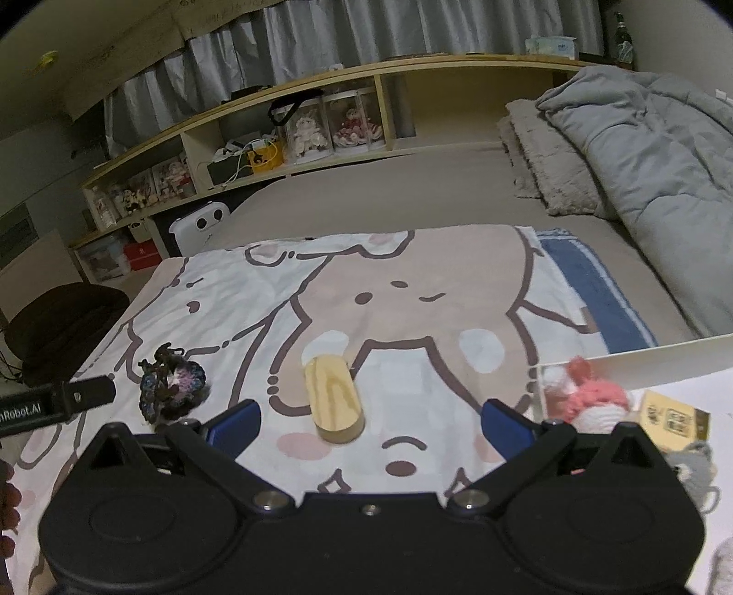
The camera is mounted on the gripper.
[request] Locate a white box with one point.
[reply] (642, 361)
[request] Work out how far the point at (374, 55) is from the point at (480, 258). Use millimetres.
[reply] approximately 1036 millimetres
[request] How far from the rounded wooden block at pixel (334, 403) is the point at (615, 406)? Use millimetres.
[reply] approximately 229 millimetres
